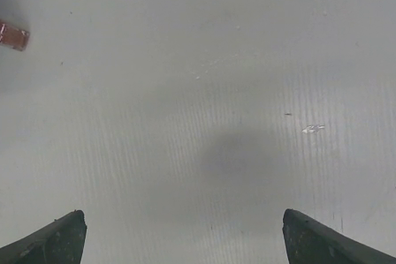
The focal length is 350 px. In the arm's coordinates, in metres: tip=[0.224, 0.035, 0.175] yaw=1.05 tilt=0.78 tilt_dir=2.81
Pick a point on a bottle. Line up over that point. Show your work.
Bottle: at (10, 37)
Going straight down, the gripper lands at: (219, 174)
Offset right in the image ≈ -0.184 m
Offset up in the image ≈ 0.122 m
Image right, in the arm's axes = (cos(yaw), sin(yaw)) = (cos(1.05), sin(1.05)) = (0.498, 0.867)
Image up, in the arm's axes = (-sin(yaw), cos(yaw)) = (-0.867, 0.498)
Move = offset right · image right + offset up · image up = -0.184 · (0.498, 0.867) + 0.122 · (-0.867, 0.498) = (-0.197, -0.099) m
Target = tip + move = (0.224, 0.035) + (-0.197, -0.099) = (0.027, -0.064) m
Distance to move = √((-0.197)² + (-0.099)²) = 0.220 m
Lined up before moving (within 0.02 m)? 0.220 ≥ 0.02, so no
